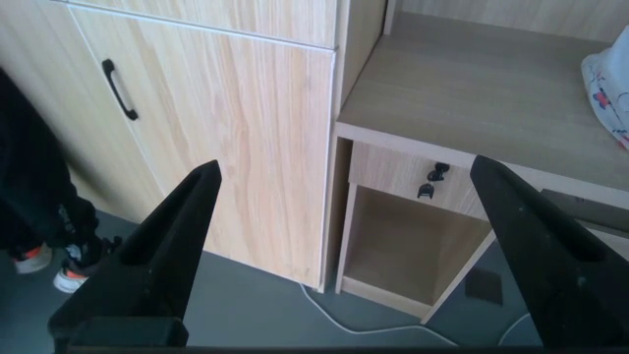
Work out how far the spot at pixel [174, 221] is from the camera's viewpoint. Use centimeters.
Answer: 9.7 centimeters or so.
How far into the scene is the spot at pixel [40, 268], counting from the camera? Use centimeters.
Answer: It's about 116.2 centimeters away.
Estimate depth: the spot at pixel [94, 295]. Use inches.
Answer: The depth is 2.9 inches.
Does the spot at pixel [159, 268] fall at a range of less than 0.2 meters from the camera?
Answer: Yes.
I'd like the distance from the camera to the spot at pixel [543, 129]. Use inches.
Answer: It's roughly 18.6 inches from the lens.
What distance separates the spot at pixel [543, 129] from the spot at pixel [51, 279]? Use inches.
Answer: approx 57.6 inches
